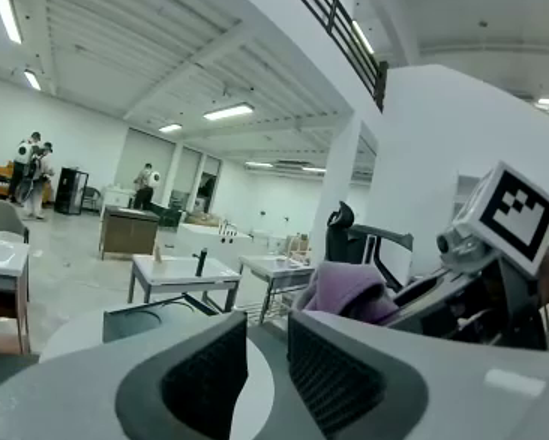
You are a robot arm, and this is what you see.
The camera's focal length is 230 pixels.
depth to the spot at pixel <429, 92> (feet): 9.0
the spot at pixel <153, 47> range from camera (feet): 7.0
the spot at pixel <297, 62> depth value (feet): 5.9
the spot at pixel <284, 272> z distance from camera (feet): 7.0
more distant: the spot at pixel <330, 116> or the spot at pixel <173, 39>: spot at pixel <330, 116>
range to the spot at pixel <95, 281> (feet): 7.2
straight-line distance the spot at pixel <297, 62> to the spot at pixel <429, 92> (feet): 7.8
